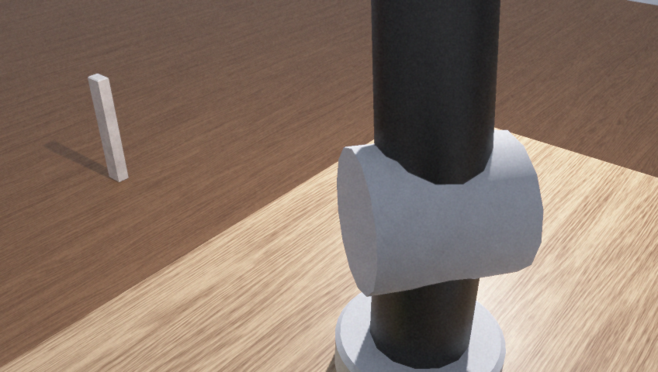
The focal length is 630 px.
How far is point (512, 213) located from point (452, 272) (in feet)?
0.17

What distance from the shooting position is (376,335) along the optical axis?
1.485 feet

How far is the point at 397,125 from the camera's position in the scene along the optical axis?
1.199 ft

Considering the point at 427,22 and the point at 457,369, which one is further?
the point at 457,369

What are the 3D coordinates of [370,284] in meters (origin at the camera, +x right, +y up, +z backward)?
(0.025, -0.061, -0.385)

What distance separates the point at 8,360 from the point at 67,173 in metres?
0.92

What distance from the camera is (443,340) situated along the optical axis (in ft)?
1.40

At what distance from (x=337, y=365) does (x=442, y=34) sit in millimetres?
258

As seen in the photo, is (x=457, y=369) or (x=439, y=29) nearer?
(x=439, y=29)

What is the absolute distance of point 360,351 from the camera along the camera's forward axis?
455 millimetres

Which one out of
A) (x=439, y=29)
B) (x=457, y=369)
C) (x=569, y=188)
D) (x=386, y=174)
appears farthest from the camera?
(x=569, y=188)

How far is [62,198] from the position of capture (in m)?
2.16

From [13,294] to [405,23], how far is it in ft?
5.63

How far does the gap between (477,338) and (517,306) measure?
3.78 inches

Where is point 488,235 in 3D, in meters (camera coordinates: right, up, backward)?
(0.095, -0.029, -0.374)

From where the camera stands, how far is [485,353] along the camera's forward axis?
45.3 cm

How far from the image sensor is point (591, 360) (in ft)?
1.61

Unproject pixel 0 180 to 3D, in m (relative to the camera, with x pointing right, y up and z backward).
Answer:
(-1.181, 0.018, -2.255)

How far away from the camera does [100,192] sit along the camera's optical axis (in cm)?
218.6

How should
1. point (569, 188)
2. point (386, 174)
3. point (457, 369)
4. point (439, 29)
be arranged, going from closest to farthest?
point (439, 29)
point (386, 174)
point (457, 369)
point (569, 188)

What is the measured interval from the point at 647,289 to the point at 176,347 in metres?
0.41

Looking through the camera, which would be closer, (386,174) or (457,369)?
(386,174)

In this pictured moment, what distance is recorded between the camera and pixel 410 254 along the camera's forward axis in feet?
1.20
